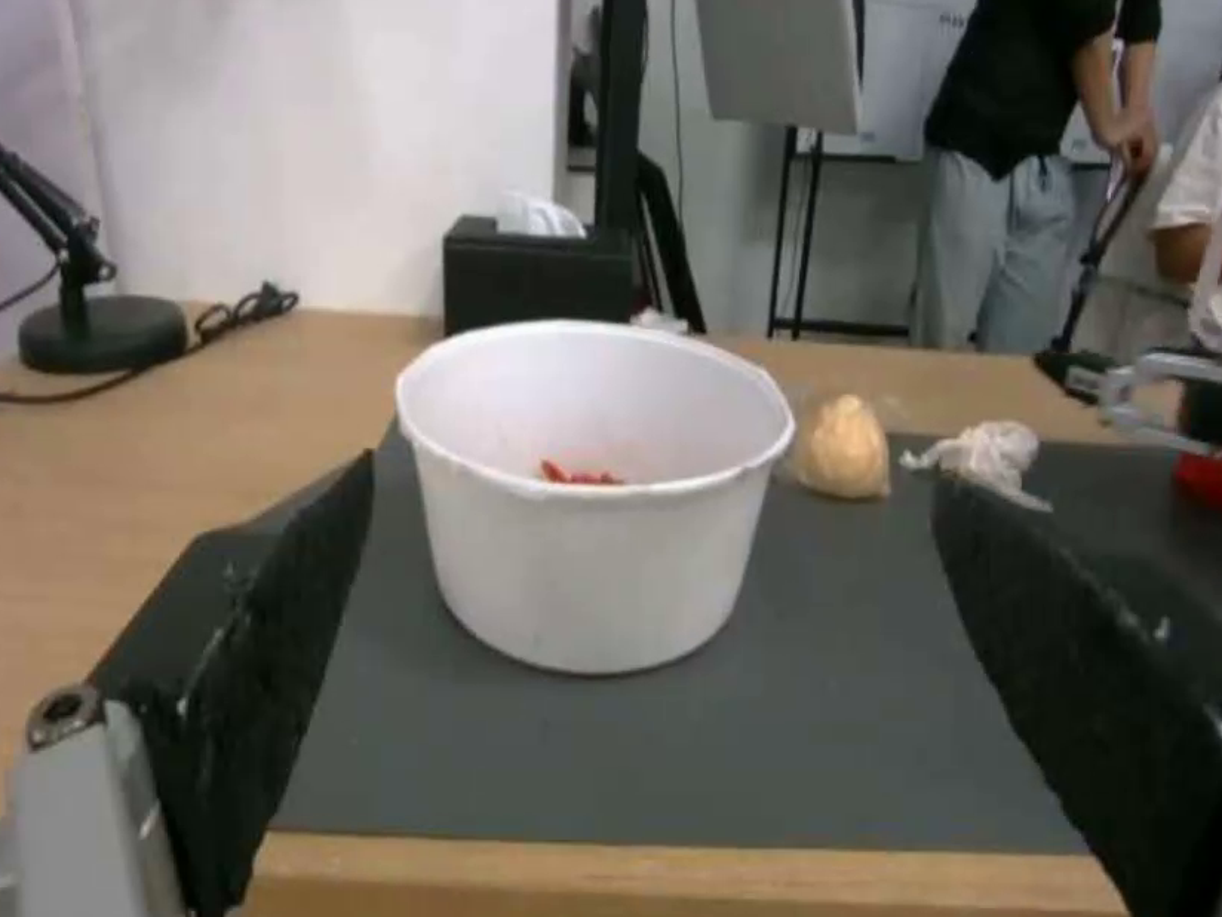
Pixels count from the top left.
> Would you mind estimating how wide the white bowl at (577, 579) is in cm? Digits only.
17.8
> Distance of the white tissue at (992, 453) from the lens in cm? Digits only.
56.3
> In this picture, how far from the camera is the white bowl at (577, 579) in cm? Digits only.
34.9
